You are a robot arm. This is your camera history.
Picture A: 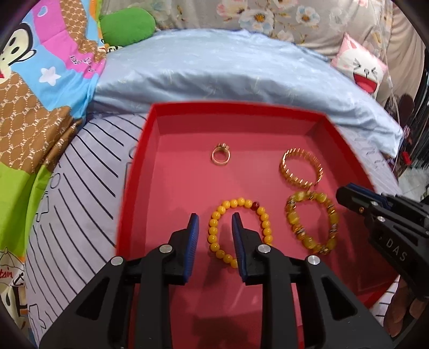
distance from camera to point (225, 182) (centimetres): 17.0
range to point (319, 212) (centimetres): 15.3
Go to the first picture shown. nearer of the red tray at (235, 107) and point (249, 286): point (249, 286)
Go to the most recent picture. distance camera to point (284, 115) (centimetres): 19.6
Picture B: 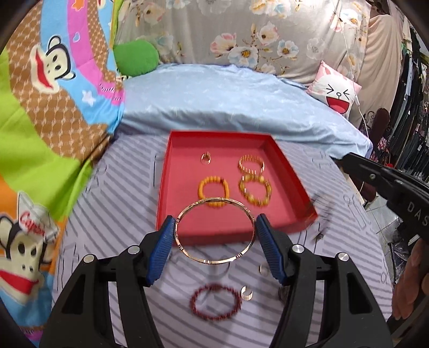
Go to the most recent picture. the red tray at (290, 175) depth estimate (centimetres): 30.2
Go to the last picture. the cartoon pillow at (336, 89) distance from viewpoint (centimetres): 81.1
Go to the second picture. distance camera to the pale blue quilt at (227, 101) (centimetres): 54.7
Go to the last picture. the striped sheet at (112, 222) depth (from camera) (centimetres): 22.9
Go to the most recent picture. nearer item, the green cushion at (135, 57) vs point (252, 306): point (252, 306)
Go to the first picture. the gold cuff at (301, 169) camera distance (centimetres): 18.6
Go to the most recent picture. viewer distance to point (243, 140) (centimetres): 38.8
